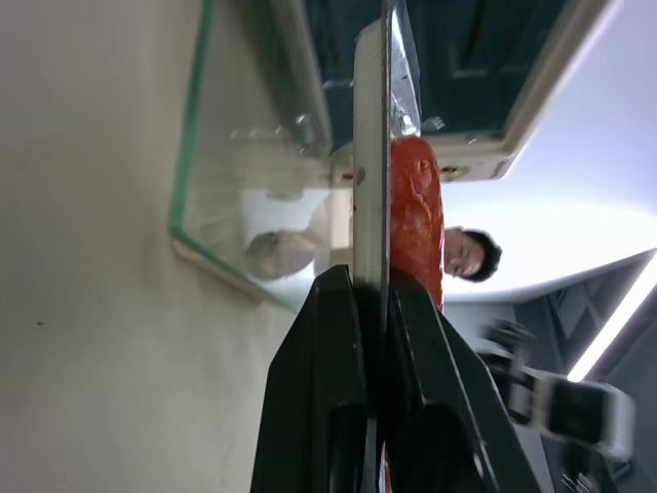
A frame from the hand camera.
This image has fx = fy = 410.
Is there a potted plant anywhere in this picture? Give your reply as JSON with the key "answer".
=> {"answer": "no"}
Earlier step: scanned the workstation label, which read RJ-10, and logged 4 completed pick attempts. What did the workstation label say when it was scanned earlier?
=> The workstation label read RJ-10.
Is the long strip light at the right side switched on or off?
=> Switched on
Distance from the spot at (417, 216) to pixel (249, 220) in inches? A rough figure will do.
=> roughly 5 inches
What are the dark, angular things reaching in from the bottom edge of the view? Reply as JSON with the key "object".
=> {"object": "gripper fingers"}
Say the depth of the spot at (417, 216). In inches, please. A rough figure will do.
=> The depth is 4 inches.
